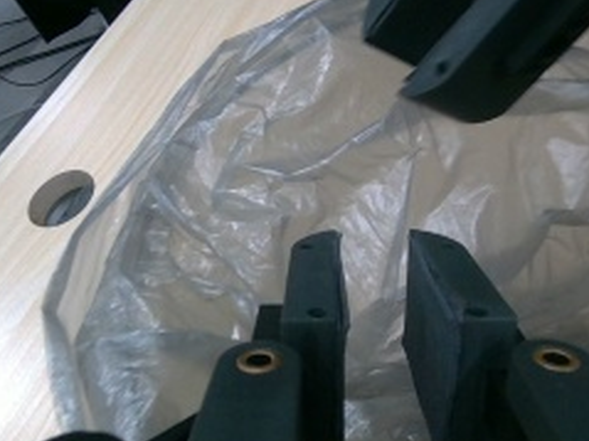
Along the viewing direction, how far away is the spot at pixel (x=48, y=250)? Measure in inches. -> 14.1
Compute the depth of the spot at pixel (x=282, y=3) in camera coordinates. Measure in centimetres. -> 45.7
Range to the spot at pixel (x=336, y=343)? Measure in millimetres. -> 71
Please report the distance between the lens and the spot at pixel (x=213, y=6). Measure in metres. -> 0.482
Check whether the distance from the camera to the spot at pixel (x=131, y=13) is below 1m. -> Yes.
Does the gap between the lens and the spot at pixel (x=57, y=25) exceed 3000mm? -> No.
